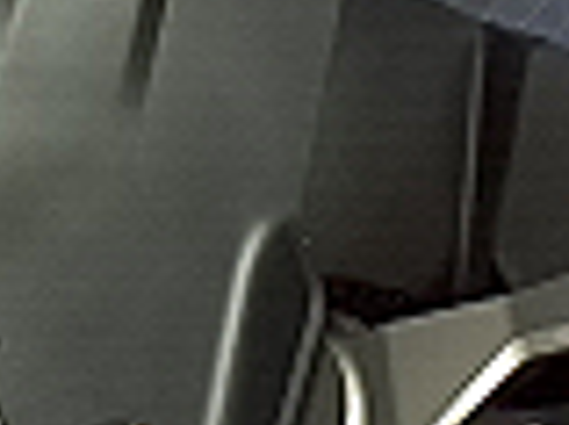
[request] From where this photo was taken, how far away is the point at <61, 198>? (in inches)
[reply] 13.7 in
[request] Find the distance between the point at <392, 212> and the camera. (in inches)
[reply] 20.4 in
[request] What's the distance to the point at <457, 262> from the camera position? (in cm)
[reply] 55.5 cm
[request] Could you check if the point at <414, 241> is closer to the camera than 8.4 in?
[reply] no
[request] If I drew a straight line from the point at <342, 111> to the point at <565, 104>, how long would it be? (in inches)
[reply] 8.4 in
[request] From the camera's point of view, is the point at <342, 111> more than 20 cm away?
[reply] yes
